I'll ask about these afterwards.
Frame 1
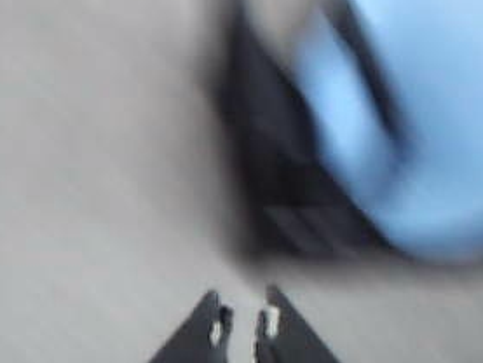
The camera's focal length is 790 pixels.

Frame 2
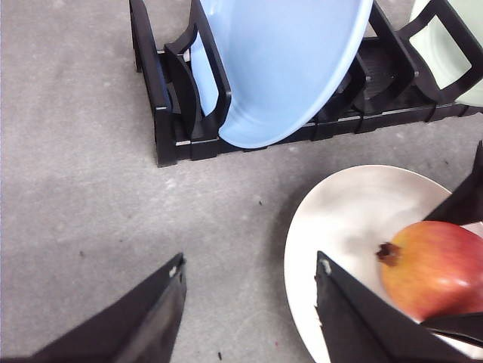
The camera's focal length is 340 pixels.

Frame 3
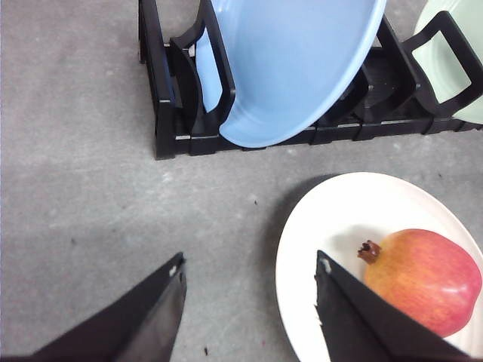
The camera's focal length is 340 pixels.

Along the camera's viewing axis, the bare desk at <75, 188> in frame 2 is 277 mm out.
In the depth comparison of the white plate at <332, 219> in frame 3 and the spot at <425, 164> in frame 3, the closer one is the white plate at <332, 219> in frame 3.
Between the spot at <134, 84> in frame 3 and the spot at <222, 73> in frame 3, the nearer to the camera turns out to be the spot at <222, 73> in frame 3.
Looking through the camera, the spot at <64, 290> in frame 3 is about 239 mm away.
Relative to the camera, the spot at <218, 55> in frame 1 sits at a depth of 390 mm.
